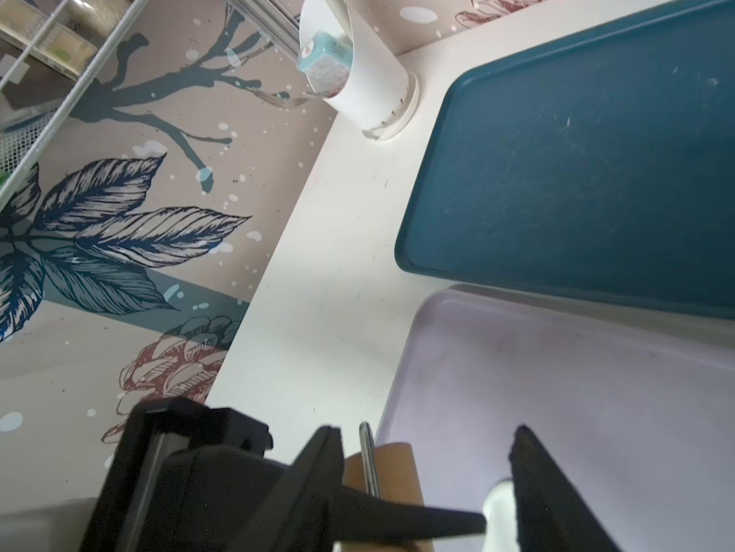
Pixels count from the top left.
Q: If you covered the half of the photo that does show the part of the blue tray at (666,162), which half would stay visible, left or right?
Options: left | right
A: left
Q: Is the claim 'the lilac tray at (732,457) is not on the right side of the photo' correct?
Options: yes | no
A: no
